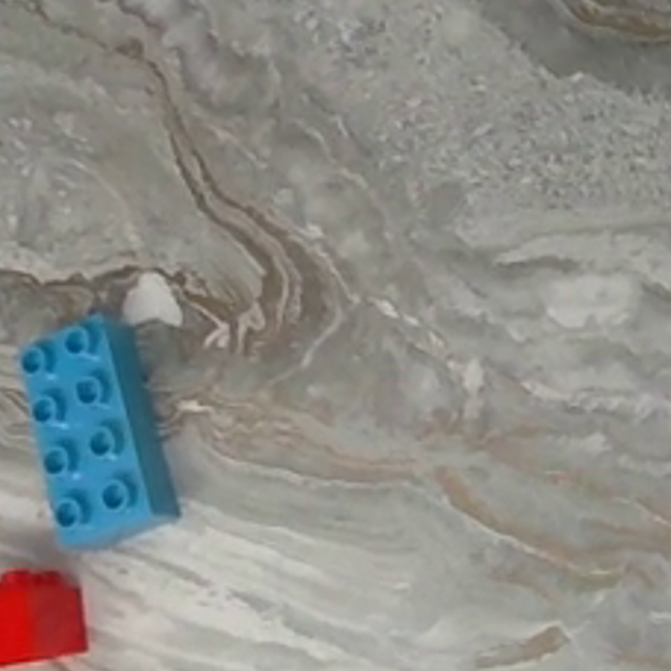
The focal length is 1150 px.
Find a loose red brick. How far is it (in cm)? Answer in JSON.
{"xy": [13, 619], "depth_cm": 32.5}
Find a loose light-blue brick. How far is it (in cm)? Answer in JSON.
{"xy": [98, 431], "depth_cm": 33.8}
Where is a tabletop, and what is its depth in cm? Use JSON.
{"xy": [578, 122], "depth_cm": 32.1}
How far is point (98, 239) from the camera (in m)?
0.380
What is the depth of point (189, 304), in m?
0.359
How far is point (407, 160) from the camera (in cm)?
34.1
